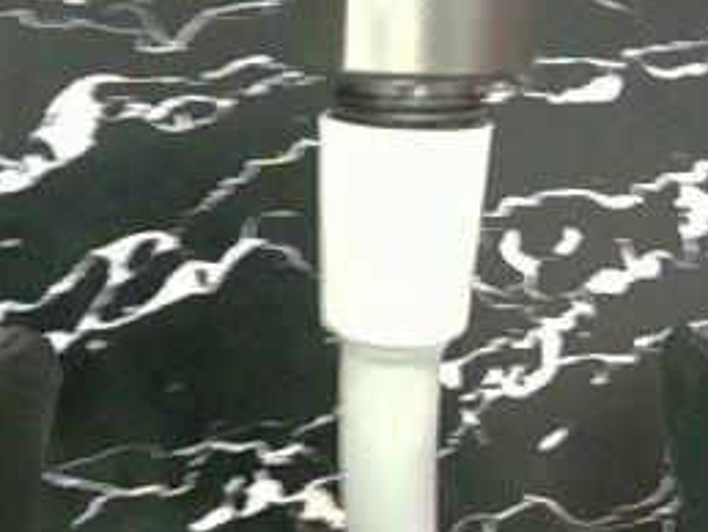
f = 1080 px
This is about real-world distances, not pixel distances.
Distance (the point at <144, 388>, the point at <498, 305>) ... 0.12m
camera depth of the point at <144, 388> ... 0.31m
the point at <127, 26> camera depth ... 0.35m
the point at <703, 228> distance to camera ... 0.39m
camera range to the point at <9, 250> ... 0.31m
the point at <498, 305> distance from lens ... 0.35m
the point at <67, 267> camera depth ... 0.32m
